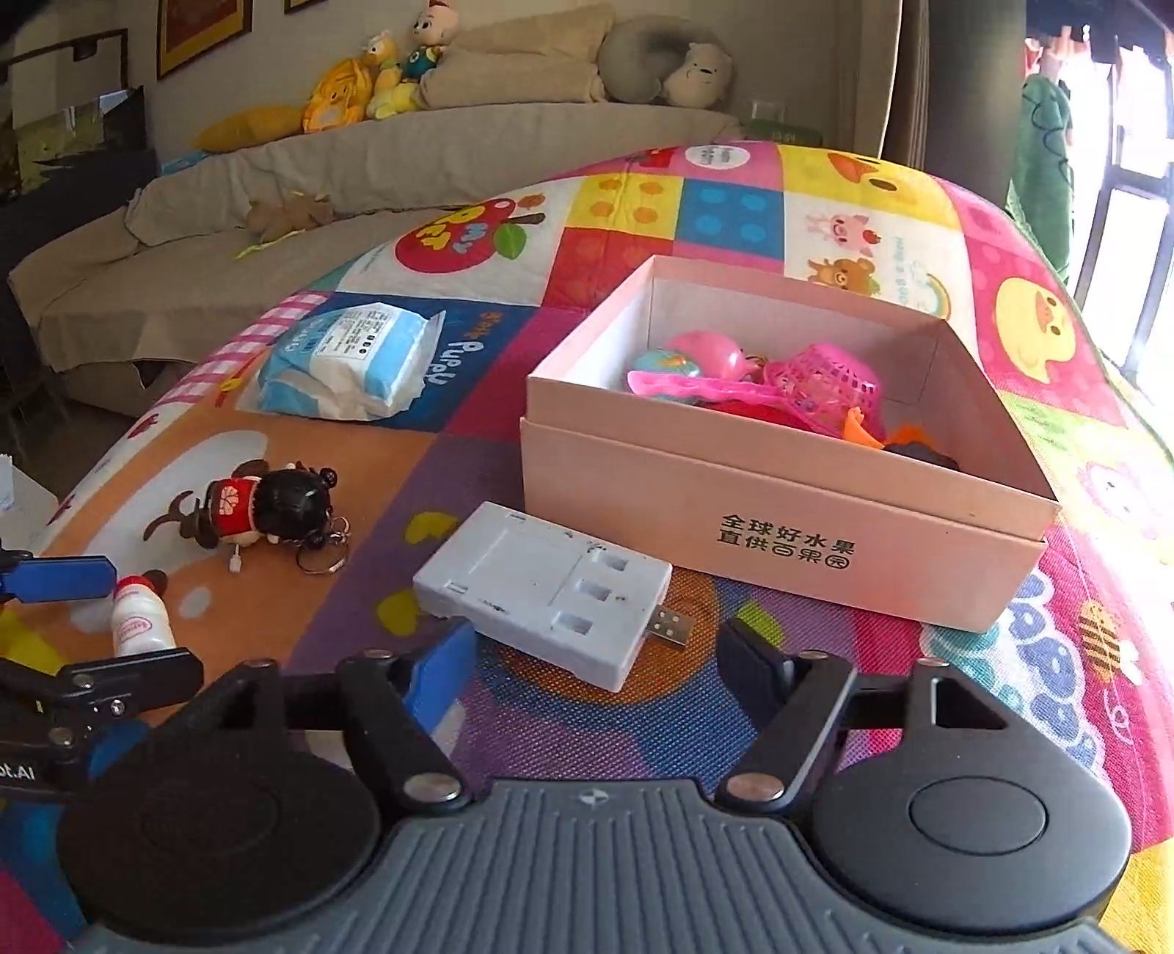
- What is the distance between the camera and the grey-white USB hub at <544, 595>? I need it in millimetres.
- roughly 177 millimetres
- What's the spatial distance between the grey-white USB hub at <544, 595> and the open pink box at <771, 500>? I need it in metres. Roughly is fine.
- roughly 0.08 metres
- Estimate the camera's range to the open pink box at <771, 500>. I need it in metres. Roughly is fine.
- roughly 0.18 metres
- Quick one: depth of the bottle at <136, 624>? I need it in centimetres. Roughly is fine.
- roughly 14 centimetres
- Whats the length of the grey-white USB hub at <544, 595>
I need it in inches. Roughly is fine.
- roughly 4 inches
